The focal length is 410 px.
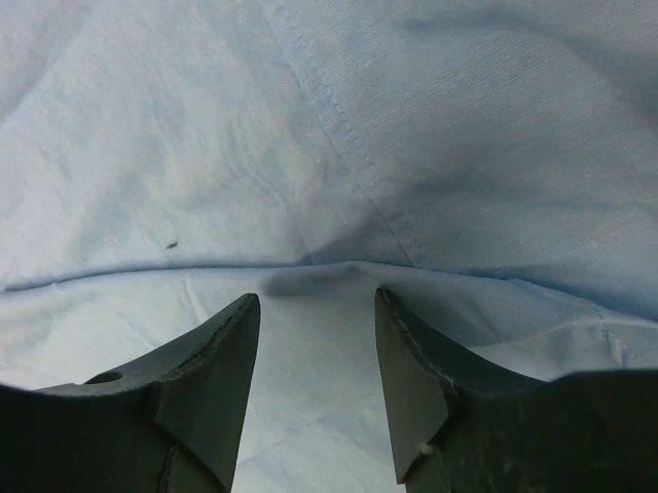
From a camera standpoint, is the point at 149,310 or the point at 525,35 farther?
the point at 149,310

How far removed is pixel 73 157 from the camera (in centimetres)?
16.5

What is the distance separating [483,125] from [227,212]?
0.304ft

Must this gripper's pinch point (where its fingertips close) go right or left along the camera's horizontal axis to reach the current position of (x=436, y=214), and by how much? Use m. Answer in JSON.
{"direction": "right", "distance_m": 0.039}

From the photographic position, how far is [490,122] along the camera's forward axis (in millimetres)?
113

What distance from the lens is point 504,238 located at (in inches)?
4.97

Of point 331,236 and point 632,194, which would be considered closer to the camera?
point 632,194

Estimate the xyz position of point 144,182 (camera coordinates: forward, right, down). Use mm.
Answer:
(159, -73, -26)

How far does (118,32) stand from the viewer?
0.447 ft

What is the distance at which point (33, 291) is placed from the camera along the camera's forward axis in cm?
20.9

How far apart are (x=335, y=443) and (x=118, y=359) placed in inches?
4.71

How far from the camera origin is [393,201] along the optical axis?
13.2 cm

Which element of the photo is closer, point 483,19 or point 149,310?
point 483,19

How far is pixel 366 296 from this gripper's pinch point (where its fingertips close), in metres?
0.019

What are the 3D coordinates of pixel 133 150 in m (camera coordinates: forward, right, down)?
(0.154, -0.076, -0.038)

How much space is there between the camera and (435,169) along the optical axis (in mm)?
123

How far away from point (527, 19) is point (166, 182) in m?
0.129

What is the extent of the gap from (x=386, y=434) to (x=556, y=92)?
0.486 feet

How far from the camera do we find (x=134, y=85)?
0.468ft

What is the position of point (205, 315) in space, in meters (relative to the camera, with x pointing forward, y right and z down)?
(0.178, -0.055, 0.029)

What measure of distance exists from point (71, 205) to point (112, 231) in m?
0.022

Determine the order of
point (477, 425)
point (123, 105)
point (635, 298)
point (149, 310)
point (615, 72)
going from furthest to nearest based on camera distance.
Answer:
1. point (149, 310)
2. point (123, 105)
3. point (635, 298)
4. point (615, 72)
5. point (477, 425)

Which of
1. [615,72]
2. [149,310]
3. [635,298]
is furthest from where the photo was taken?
[149,310]

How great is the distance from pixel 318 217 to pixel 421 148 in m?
0.042

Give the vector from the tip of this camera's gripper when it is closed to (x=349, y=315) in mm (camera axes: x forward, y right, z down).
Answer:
(8, 12, 6)

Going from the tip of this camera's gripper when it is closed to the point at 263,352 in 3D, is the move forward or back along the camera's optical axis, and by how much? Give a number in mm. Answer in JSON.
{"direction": "forward", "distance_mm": 28}

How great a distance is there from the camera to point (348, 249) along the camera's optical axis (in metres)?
0.144
